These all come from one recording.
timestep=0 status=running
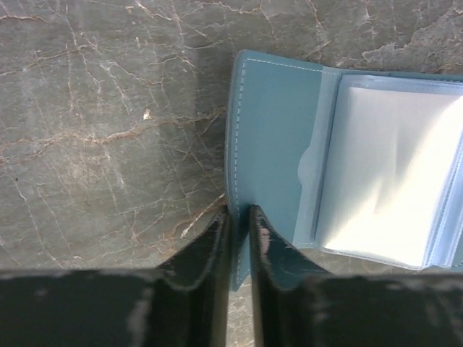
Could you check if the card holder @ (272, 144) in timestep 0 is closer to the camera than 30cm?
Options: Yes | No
Yes

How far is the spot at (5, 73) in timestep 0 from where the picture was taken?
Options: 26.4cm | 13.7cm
13.7cm

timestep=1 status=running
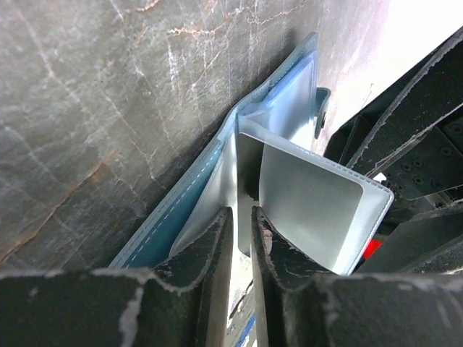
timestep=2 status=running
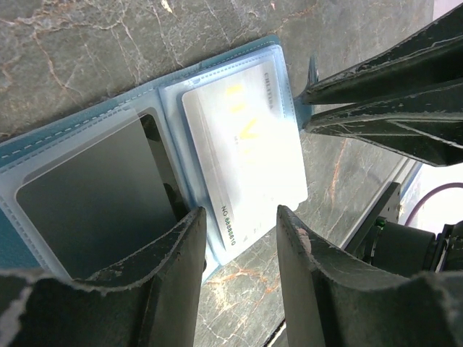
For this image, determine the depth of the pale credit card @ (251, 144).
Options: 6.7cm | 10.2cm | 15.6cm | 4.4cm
15.6cm

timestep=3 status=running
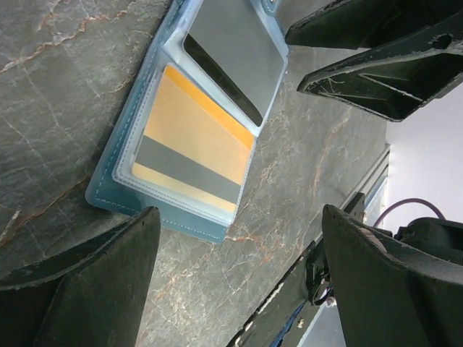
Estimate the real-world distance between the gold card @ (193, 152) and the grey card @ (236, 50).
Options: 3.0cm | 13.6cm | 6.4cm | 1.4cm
6.4cm

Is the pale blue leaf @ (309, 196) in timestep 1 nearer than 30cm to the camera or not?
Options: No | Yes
Yes

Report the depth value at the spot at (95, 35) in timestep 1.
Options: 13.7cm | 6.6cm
6.6cm

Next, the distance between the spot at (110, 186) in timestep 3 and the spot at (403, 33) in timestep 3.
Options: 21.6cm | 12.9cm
21.6cm

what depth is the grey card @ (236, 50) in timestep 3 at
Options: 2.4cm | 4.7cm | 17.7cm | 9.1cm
17.7cm

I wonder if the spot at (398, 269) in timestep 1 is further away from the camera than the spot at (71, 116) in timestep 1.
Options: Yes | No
Yes

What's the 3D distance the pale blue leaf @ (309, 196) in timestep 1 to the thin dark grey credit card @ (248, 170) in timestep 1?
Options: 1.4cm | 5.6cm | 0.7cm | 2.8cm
2.8cm

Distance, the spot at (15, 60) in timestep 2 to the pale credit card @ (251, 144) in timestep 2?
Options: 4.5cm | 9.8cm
9.8cm

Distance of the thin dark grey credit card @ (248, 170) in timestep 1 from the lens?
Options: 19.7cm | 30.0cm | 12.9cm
12.9cm

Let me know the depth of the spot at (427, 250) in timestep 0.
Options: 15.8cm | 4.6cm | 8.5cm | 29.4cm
15.8cm

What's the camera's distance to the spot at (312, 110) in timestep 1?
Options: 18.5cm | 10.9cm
18.5cm

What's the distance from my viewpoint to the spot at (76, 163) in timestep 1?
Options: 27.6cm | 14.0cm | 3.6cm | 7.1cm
7.1cm

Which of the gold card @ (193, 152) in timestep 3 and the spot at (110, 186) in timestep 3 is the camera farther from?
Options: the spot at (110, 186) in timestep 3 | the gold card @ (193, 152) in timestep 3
the gold card @ (193, 152) in timestep 3

